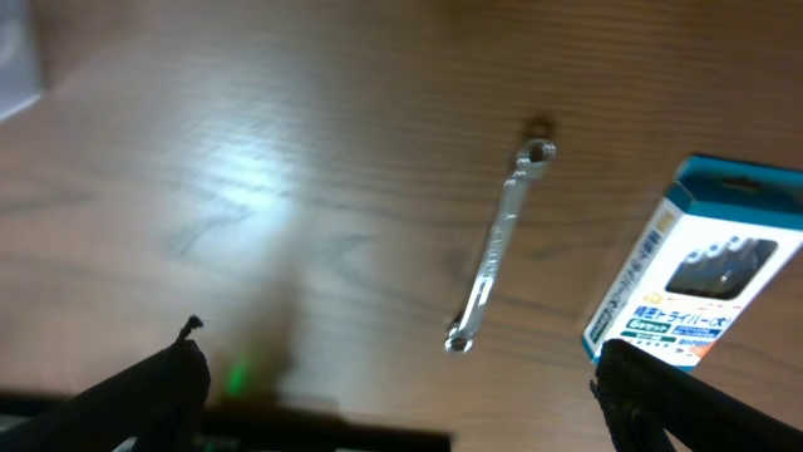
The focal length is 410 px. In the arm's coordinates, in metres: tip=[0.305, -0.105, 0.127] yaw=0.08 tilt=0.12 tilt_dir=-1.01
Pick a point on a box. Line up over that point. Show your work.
Box: pixel (720, 236)
Going straight down, the gripper lands at: (384, 153)
Gap right in the picture ≈ 0.184 m
Gap up in the picture ≈ -0.040 m
Picture right, in the arm's axes = (cos(yaw), sin(yaw)) = (cos(0.08), sin(0.08)) = (0.997, 0.080)
Picture up, in the arm's axes = (-sin(yaw), cos(yaw)) = (-0.080, 0.997)
Move = gap right × picture right + gap up × picture up = 0.184 × (0.997, 0.080) + (-0.040) × (-0.080, 0.997) = (0.187, -0.025) m
Goal = tip + move = (0.305, -0.105) + (0.187, -0.025) = (0.492, -0.130) m
Length of the move = √(0.187² + (-0.025)²) = 0.189 m
Lined up already (within 0.02 m)? 0.189 ≥ 0.02, so no
